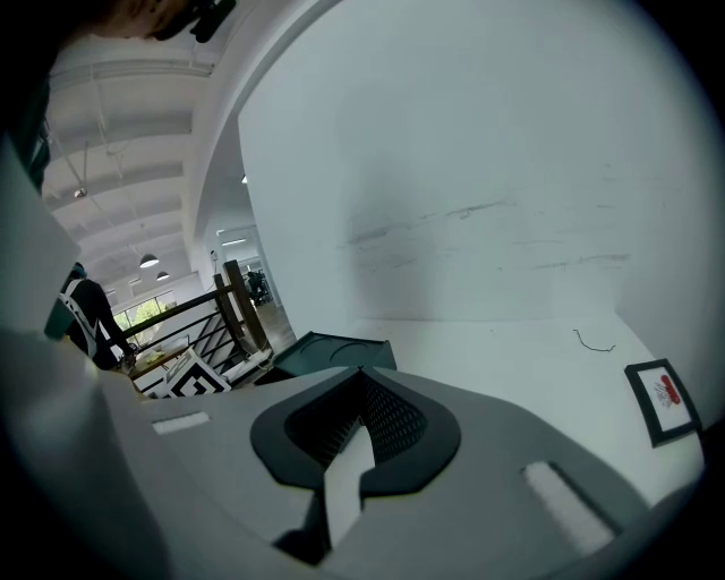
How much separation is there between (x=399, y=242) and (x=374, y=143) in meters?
0.289

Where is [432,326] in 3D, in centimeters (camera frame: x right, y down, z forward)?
(19.4, 11.6, 46.1)

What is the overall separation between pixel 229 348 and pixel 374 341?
8.987 feet

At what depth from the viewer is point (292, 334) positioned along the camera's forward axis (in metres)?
2.486

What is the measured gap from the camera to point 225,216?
10.407ft

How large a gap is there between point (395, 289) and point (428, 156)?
37.1cm

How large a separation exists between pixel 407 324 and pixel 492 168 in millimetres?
467

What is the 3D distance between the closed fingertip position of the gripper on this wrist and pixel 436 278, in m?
0.394

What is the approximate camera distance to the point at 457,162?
1.018 feet

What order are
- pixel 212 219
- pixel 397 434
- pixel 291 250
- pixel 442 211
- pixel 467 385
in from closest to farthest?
1. pixel 397 434
2. pixel 467 385
3. pixel 442 211
4. pixel 291 250
5. pixel 212 219

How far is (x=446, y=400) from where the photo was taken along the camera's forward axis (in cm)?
6.6

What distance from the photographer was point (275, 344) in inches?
89.12

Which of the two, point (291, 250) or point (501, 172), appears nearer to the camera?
point (501, 172)

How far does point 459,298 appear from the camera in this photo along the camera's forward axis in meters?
0.420

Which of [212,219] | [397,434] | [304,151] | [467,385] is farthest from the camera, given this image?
[212,219]

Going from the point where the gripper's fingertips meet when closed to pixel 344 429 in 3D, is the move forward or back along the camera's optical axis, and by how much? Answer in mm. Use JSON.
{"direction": "back", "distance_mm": 21}

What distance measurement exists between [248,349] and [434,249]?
2.539 meters

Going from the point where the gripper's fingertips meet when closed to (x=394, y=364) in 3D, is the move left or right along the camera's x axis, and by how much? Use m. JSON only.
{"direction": "right", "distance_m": 0.072}

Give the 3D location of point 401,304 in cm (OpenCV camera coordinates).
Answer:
(11.8, 5.7, 52.6)

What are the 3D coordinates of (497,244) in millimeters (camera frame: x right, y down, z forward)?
(305, -96, 326)

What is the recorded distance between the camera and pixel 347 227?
53.7cm

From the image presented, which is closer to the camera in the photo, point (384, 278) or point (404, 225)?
point (404, 225)

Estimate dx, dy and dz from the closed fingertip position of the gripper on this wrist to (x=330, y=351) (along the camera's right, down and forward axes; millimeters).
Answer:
(-68, 94, 258)

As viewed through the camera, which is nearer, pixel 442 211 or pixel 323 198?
pixel 442 211

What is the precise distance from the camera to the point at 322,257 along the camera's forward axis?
0.650 m

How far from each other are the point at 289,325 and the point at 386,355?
9.722 feet

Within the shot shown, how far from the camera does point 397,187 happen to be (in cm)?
40.8
